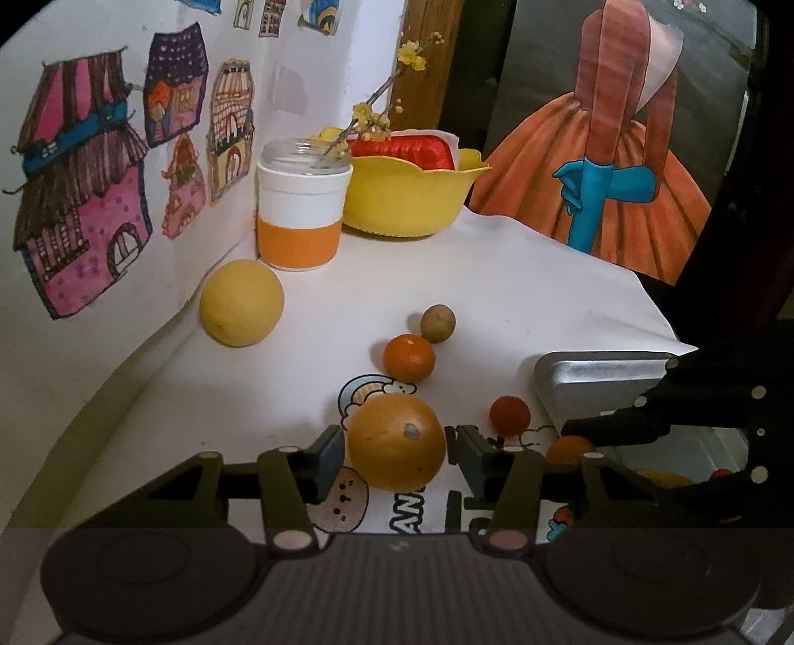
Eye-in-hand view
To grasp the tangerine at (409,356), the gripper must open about 1.3 inches.
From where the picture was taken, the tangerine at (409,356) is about 9.1 inches away.
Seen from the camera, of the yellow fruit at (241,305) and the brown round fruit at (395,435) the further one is the yellow fruit.
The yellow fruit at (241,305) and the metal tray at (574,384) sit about 9.7 inches from each other.
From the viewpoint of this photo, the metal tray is 10.4 inches away.
